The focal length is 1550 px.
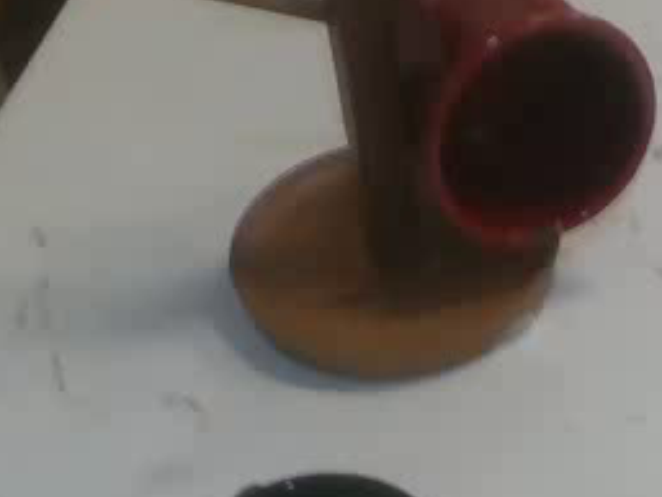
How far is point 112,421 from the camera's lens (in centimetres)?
66.3

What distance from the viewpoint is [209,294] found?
2.350 feet

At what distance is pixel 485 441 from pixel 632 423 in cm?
5.9

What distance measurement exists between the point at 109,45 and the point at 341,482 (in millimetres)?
434

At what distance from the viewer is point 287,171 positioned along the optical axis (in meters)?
0.78

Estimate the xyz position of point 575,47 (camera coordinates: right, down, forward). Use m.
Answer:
(0.100, -0.082, 0.645)

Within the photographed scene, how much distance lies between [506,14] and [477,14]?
0.040 feet

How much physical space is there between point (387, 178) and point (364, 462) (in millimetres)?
125

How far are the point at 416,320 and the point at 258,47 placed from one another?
0.824ft

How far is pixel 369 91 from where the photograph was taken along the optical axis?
2.103ft

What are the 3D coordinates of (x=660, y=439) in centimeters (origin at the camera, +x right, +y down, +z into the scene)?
(13.1, 7.6, 61.3)

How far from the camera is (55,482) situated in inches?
25.14

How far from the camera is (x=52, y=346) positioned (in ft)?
2.31

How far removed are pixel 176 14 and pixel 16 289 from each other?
0.23 metres

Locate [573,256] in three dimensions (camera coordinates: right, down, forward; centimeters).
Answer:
(10.9, 0.3, 70.2)

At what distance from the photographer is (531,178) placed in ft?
2.27

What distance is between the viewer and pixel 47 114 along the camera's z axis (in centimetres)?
84.2

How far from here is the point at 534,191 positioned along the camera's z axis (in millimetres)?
685
